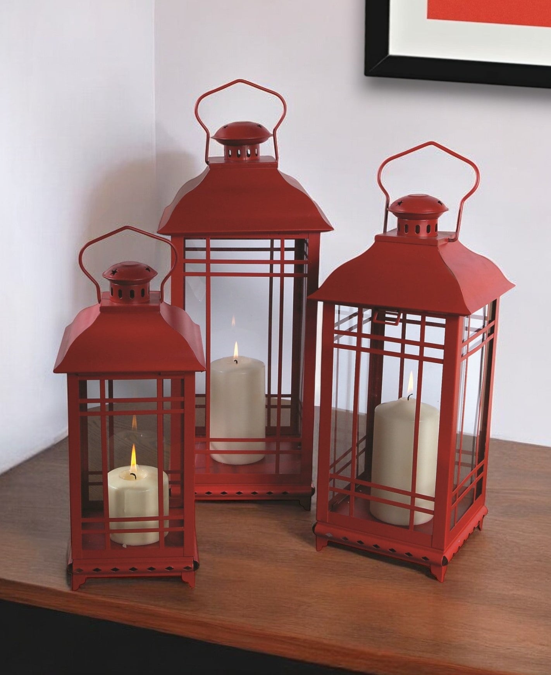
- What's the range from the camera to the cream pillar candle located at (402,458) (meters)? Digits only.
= 1.36
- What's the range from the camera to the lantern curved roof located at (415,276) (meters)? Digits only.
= 1.29
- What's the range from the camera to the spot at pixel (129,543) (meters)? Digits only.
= 1.33
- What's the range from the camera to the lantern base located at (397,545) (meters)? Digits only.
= 1.36
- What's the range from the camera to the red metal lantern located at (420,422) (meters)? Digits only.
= 1.34
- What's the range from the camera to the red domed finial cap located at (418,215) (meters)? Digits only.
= 1.32
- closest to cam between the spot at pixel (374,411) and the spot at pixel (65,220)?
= spot at pixel (374,411)
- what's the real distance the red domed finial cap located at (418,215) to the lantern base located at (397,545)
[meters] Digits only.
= 0.37
